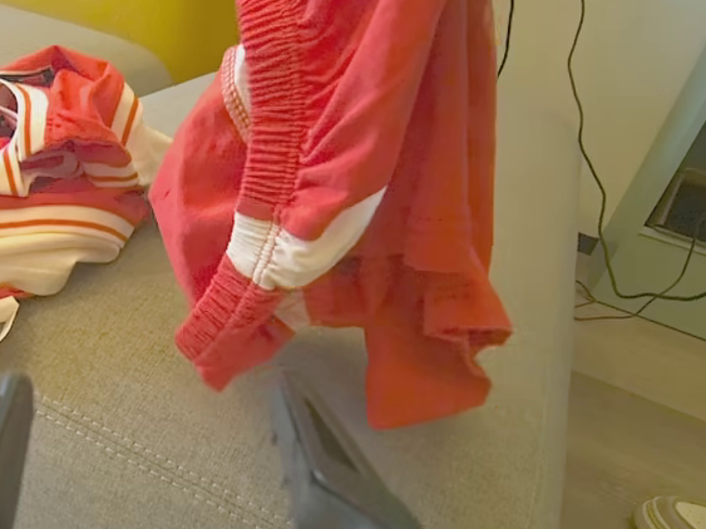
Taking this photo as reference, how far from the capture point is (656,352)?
124.5cm

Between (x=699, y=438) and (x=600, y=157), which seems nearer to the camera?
(x=699, y=438)

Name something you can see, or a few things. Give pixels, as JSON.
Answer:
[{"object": "hanging garment", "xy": [350, 136]}]

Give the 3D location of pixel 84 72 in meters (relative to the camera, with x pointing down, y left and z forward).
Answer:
(-0.121, 0.162, 0.359)

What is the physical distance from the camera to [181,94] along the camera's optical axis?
745 mm

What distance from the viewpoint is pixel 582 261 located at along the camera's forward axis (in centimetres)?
138.0

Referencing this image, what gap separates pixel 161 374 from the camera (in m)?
0.323

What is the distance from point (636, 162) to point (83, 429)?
128.3 centimetres

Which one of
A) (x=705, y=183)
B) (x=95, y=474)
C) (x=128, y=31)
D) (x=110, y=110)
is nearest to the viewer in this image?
(x=95, y=474)

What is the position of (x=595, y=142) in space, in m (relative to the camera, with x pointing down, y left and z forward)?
(-0.233, -0.451, 1.383)

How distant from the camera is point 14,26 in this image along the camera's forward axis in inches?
34.62

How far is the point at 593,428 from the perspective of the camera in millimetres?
1003

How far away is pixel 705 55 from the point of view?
126.7cm

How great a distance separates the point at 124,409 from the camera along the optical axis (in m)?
0.307

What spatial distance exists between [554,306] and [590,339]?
718 mm

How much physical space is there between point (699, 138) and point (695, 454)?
551 millimetres

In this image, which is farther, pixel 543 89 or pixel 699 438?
pixel 543 89

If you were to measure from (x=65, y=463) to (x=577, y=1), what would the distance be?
4.235 feet
